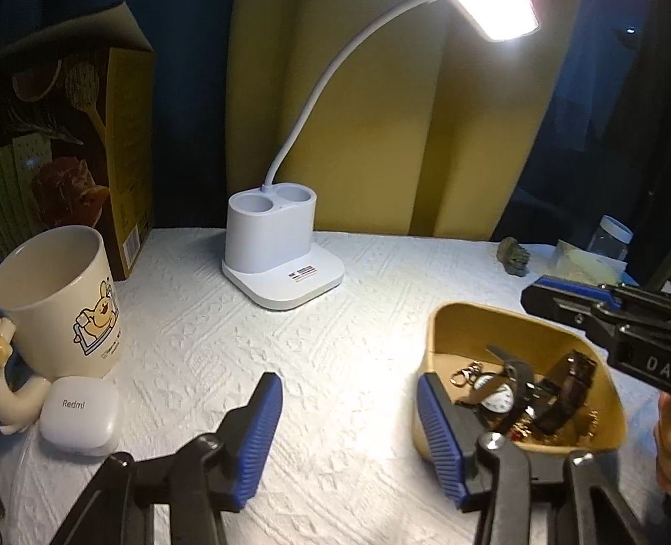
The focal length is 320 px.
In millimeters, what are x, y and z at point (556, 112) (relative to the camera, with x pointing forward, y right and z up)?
(963, 902, 692)

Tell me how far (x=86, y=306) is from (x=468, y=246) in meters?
0.452

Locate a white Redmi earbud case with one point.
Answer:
(78,420)

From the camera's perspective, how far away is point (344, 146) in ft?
1.100

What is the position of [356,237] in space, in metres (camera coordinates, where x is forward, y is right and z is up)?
(0.399, 0.027, 0.044)

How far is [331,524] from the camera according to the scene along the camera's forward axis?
0.130m

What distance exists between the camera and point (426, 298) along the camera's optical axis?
0.316 metres

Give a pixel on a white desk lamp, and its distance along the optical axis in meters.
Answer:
[280, 244], 0.287 meters

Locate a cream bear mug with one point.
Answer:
[60,307]

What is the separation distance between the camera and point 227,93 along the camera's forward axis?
1.027ft

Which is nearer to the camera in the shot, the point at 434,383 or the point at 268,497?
the point at 434,383

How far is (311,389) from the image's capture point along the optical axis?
206 millimetres

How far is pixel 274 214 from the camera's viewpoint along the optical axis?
26.5 centimetres

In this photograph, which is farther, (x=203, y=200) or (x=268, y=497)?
(x=203, y=200)

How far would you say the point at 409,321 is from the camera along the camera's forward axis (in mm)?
283

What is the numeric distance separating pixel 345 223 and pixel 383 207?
5.3 centimetres

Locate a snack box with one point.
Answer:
(66,152)

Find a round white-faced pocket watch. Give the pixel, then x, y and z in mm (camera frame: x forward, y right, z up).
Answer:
(499, 399), at (204, 124, -95)

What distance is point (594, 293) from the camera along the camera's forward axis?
135 millimetres

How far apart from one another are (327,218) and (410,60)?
21.6 cm

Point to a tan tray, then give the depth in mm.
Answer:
(461,328), 231 mm

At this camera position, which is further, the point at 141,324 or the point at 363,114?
the point at 363,114

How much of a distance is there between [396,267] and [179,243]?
247 millimetres
